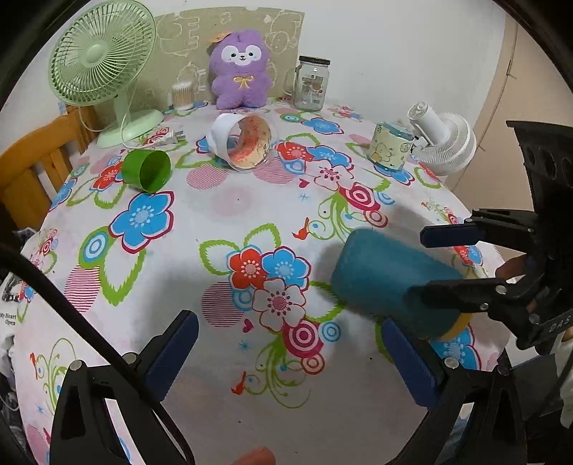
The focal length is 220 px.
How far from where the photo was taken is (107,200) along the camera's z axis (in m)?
0.215

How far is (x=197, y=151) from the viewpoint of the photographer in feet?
0.955

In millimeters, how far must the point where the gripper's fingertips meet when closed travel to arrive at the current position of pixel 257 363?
50

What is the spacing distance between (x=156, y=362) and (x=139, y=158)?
0.759 ft

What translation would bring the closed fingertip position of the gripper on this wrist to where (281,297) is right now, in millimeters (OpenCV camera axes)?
(-5, 3, 40)

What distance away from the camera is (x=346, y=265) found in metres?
0.139

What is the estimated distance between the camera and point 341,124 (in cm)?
42.5

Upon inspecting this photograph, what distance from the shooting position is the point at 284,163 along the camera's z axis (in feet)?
0.933

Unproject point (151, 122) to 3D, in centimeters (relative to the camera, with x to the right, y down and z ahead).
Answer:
(-29.6, -27.4, 34.9)

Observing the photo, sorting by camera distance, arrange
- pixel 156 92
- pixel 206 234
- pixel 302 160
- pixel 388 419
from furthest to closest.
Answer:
pixel 156 92, pixel 302 160, pixel 206 234, pixel 388 419

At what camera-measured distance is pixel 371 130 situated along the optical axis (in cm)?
43.5

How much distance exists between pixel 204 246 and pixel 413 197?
0.931 ft

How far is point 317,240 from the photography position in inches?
8.24

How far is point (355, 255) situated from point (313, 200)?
0.123 m

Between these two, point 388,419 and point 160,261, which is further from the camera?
point 160,261

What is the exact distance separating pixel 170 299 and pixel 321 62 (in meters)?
0.519

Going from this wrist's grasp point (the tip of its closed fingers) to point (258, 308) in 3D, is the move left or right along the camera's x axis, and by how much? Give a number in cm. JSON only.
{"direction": "left", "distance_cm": 2.3}

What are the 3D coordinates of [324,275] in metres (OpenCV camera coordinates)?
(0.031, 0.023, 0.187)

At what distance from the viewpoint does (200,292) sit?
6.46 inches

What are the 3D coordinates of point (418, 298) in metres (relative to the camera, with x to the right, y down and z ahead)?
(0.082, 0.031, 0.120)

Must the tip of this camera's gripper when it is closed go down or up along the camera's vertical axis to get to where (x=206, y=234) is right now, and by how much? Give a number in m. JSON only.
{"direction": "up", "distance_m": 0.050}

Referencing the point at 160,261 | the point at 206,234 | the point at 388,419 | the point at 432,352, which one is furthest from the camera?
the point at 206,234

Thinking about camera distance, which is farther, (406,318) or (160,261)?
(160,261)

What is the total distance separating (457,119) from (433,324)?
854 mm

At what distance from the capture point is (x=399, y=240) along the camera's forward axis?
22.4 cm

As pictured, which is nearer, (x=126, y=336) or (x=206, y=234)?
(x=126, y=336)

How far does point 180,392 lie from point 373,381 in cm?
14.0
